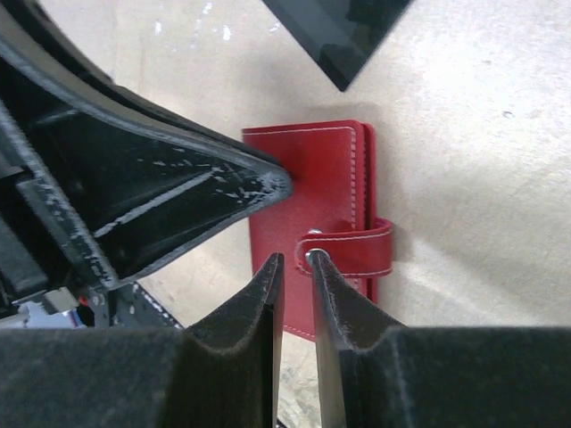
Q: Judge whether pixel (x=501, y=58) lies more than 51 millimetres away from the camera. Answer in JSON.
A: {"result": true}
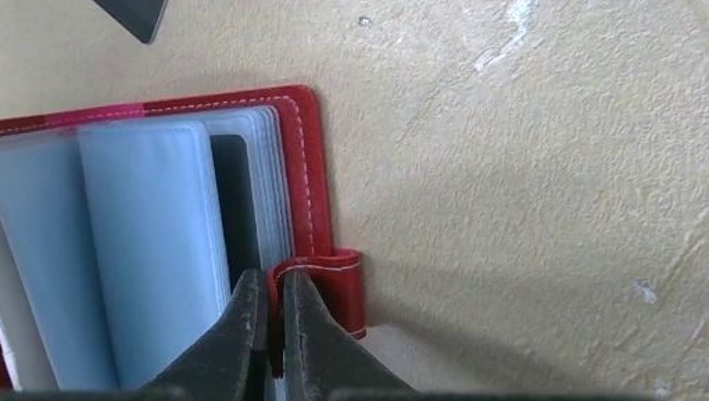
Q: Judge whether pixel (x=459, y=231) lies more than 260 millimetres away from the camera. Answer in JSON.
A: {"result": false}
